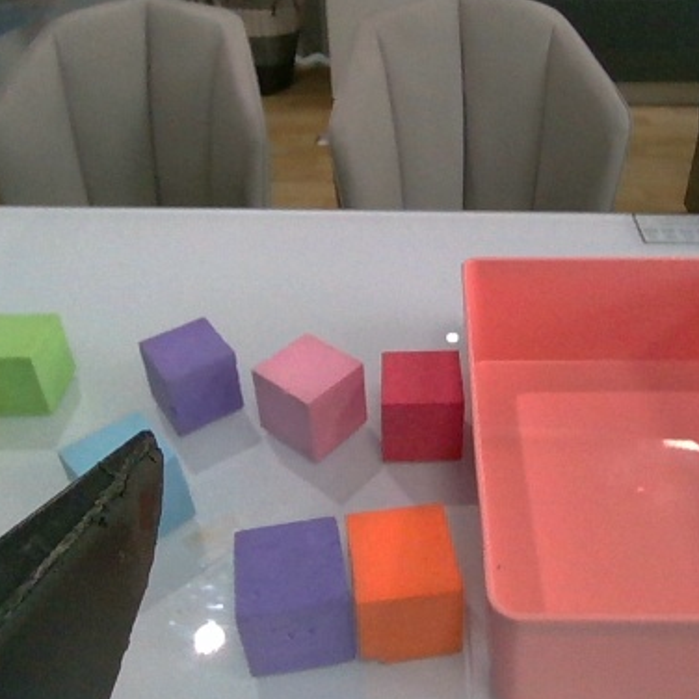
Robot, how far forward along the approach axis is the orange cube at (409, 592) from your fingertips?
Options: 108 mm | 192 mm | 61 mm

192 mm

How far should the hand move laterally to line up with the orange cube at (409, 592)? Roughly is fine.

8 mm left

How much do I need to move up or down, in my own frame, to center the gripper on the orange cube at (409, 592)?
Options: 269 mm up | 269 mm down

269 mm down

